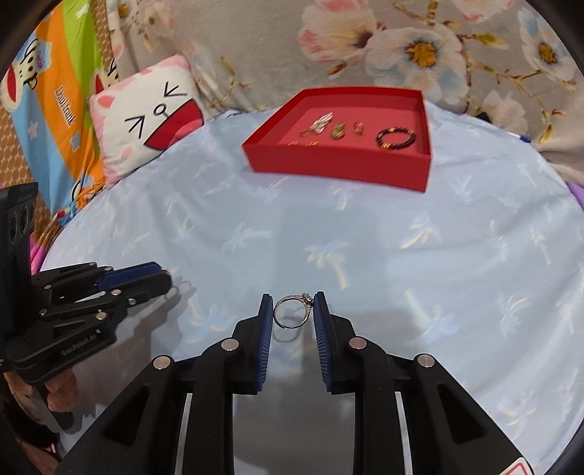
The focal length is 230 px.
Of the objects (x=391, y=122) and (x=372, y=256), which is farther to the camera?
(x=391, y=122)

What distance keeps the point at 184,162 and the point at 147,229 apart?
213 mm

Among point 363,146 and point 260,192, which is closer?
point 260,192

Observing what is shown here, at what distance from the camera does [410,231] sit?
19.3cm

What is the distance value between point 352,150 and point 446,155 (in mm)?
173

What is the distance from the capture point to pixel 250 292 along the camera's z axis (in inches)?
7.10

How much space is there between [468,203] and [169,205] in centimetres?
40.7

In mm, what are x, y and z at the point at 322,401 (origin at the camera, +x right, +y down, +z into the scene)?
(18, 96, 115)

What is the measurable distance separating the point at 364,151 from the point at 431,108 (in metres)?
0.288

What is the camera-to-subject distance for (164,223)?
27.5 cm

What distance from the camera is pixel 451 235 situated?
0.593ft

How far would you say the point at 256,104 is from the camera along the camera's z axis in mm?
547

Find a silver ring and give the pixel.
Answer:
[290,311]

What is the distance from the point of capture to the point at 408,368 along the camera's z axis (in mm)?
67

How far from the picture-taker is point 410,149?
0.885 ft

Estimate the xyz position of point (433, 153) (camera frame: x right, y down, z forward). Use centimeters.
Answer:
(20.9, -13.8, 27.0)

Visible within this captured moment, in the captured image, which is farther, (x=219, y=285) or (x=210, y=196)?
(x=210, y=196)

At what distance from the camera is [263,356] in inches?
3.14
